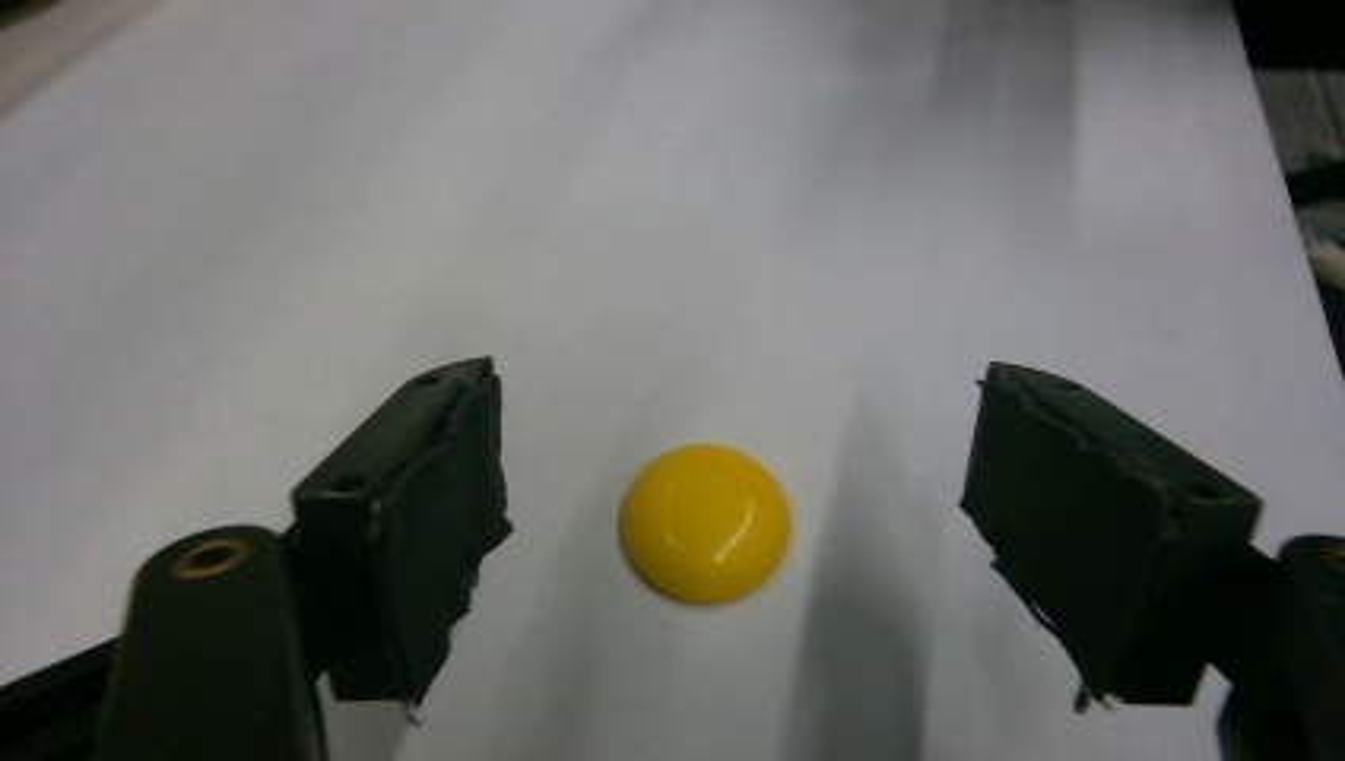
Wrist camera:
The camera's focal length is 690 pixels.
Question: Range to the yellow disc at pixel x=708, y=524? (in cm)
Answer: 11.7 cm

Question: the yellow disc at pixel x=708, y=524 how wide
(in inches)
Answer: 1.2 in

